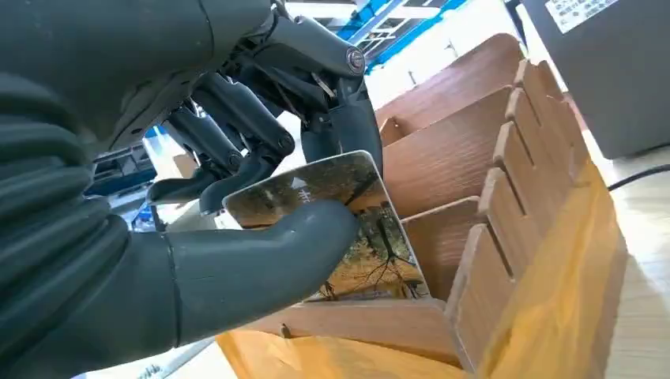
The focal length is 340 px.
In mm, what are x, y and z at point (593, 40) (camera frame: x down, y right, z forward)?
(-128, 207, 279)

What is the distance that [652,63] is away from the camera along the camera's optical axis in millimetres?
267

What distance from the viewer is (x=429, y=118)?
0.868 feet

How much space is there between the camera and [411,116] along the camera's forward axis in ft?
0.89

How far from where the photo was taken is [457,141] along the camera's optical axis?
0.22 metres

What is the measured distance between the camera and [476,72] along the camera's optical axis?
230 millimetres

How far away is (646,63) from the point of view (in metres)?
0.27

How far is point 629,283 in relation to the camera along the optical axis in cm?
17.3

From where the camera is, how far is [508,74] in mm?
217

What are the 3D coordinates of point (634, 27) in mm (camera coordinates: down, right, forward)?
(-130, 226, 261)

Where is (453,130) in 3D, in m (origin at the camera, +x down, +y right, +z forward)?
(-0.041, 0.070, 0.216)

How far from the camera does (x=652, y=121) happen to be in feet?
0.93
